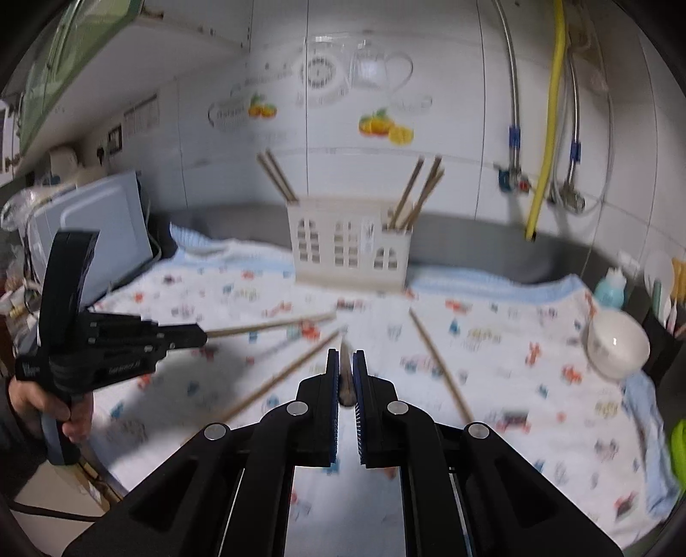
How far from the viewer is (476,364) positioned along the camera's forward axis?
287 millimetres

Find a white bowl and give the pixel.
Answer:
(618, 347)

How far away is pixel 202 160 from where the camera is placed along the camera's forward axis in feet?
1.61

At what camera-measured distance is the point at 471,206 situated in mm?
442

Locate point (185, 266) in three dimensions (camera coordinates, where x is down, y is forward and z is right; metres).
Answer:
(-0.057, 0.521, -0.356)

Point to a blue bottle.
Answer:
(611,289)

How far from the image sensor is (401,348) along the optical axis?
320 millimetres

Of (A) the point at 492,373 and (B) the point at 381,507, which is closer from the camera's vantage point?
(B) the point at 381,507

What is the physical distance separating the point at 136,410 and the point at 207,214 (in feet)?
1.50

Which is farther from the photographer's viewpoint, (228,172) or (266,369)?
(228,172)

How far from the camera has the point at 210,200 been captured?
540mm

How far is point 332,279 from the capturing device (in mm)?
434

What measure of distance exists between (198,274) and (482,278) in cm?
57.2

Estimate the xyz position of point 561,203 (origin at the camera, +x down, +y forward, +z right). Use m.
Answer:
(-0.172, 0.360, 0.426)

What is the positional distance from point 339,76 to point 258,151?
0.22 meters

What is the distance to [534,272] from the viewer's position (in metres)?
0.45

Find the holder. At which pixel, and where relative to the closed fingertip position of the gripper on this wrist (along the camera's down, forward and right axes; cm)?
[347, 248], offset (-10.2, 26.8, 0.7)

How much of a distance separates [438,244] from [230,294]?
388mm

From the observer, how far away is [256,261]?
51.5cm

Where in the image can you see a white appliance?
(109, 223)

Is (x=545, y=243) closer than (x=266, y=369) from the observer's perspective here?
No
